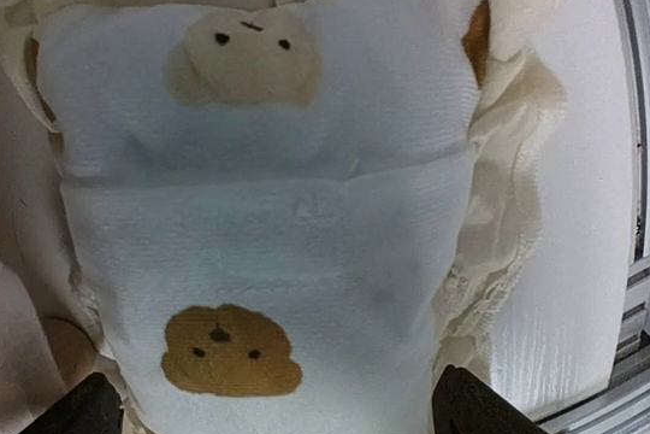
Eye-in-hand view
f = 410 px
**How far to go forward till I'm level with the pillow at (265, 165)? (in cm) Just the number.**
2.1

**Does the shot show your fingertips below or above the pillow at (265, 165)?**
below

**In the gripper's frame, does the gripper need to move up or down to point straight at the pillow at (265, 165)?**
up

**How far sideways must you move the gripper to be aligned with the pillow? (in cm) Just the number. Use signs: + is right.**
-0.3

